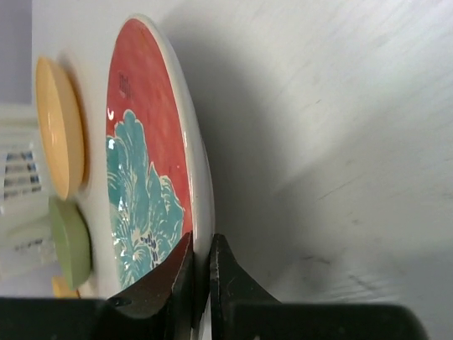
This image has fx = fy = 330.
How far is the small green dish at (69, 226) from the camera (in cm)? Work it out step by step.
Physical span ~ 13.5 cm
Edge pixels: (63, 201), (80, 284)
Span in the image = sqrt((80 - 63)**2 + (284 - 201)**2) = 85 px
Depth = focal length * physical span / span in the image = 330 * 13.5 / 85 = 52.4 cm
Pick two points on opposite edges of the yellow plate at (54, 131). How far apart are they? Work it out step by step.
Physical span ~ 17.3 cm
Edge pixels: (48, 59), (72, 193)
Span in the image = sqrt((72 - 48)**2 + (193 - 59)**2) = 136 px
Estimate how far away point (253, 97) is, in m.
0.16
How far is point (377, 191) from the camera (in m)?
0.11
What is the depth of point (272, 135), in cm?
15.1
